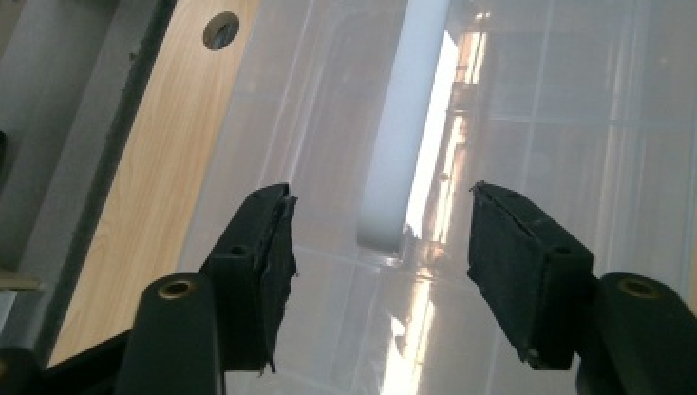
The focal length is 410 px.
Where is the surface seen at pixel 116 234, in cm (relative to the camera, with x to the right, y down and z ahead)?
(-24.9, 4.0, 43.7)

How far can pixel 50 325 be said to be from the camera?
4.053ft

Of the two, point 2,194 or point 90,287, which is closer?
point 90,287

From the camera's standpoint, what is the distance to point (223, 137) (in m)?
0.412

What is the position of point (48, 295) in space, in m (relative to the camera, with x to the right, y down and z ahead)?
(-0.944, 0.308, 1.272)

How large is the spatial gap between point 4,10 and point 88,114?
0.382 metres

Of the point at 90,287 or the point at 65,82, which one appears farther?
the point at 65,82

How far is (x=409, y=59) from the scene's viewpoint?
0.115 meters

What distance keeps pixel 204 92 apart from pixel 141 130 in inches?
3.53

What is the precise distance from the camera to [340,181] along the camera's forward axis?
36.0 cm

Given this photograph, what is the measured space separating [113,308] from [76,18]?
5.431ft

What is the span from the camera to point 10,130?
1.551 m

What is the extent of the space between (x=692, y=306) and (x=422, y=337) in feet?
0.557

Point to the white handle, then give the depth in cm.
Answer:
(403, 143), 10.9 cm

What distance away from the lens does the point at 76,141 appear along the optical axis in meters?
1.402

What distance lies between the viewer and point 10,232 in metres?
1.406

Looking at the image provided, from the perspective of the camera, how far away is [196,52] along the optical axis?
0.465m

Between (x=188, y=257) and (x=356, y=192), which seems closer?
(x=356, y=192)
